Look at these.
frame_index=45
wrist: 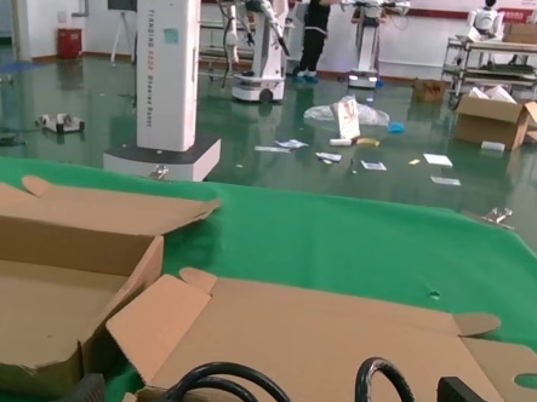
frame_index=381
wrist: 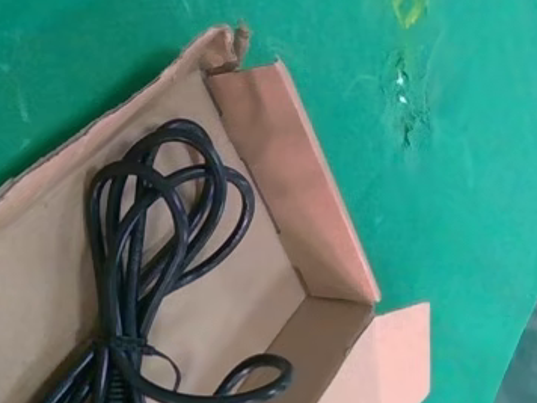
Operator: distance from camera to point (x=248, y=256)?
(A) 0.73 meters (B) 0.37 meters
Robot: B
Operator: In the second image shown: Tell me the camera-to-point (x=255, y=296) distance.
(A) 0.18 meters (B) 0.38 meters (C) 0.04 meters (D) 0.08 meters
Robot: B
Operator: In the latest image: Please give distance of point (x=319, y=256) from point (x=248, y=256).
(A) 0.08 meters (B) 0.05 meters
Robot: B
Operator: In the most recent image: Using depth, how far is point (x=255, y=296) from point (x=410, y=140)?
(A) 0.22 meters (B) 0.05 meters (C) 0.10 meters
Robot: A
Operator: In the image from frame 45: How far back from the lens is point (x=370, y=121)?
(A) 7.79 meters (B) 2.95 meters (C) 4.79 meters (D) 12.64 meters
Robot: C
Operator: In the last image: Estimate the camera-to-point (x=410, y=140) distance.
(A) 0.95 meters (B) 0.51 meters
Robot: B
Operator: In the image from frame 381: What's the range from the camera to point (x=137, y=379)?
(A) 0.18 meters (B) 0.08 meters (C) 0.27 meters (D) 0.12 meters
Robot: C
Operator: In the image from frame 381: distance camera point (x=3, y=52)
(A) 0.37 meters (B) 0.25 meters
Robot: B
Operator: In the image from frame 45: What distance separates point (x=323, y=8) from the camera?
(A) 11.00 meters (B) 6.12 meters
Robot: B
